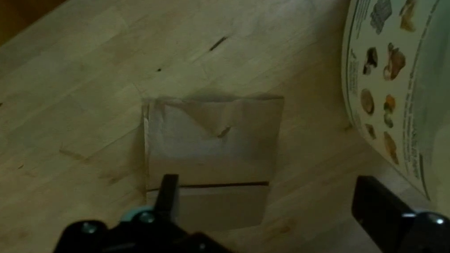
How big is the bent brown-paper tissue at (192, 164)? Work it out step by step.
Physical size ~ 16.7 cm
Endpoints: (146, 165), (274, 163)
Size in pixels = sqrt((274 - 146)**2 + (165 - 163)**2) = 128 px
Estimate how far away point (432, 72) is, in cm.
22.7
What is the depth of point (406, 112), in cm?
26.9
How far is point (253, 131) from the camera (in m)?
0.397
